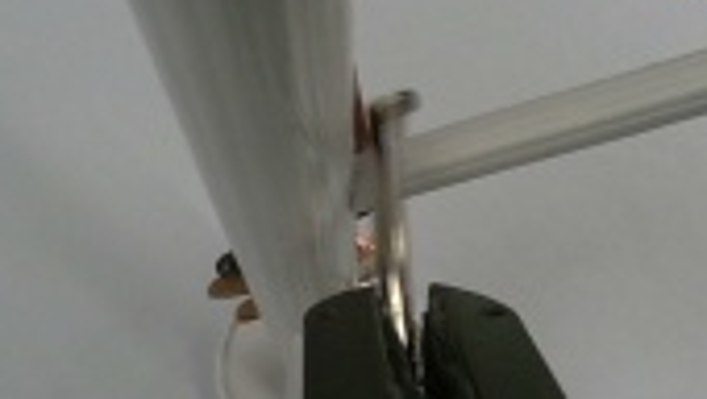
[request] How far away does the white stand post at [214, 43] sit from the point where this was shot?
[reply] Depth: 0.078 m.
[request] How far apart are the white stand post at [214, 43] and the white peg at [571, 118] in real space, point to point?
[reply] Approximately 0.050 m.
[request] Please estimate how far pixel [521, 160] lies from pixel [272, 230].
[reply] approx 0.036 m
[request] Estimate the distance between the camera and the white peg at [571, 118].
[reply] The camera is 0.110 m from the white peg at [571, 118].
